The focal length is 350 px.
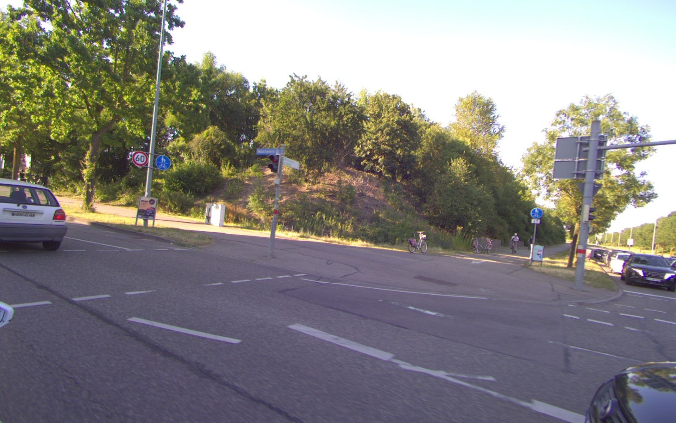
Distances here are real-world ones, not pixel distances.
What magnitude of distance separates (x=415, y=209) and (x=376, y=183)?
4.50 m

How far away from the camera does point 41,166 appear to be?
1366 inches

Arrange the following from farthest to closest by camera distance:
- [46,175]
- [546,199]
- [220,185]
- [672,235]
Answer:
[672,235], [46,175], [220,185], [546,199]

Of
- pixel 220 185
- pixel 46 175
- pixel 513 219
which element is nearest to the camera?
pixel 220 185

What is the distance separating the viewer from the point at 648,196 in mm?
19176

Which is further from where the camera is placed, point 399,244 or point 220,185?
point 220,185

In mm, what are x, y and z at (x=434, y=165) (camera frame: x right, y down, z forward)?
(10377, -5856, 37939)

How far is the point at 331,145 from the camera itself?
28.2 metres

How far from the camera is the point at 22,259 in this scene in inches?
260

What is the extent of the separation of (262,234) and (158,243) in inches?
251

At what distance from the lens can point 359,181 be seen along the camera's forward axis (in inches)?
1232

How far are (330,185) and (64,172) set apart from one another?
23738 mm

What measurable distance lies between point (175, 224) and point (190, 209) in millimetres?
6207

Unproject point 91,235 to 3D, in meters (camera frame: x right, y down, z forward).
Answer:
(-7.94, 0.44, 11.12)

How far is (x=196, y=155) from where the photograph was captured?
1140 inches

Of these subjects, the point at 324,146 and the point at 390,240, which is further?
the point at 324,146

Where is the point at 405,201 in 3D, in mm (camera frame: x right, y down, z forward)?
(6353, -1817, 33682)

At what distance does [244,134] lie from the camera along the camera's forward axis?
4129 centimetres

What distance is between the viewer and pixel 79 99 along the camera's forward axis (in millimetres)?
16142

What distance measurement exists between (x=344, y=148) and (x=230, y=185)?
9.22 metres

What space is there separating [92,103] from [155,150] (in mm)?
14825

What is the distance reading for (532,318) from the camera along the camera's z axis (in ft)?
24.8

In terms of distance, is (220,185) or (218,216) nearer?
(218,216)
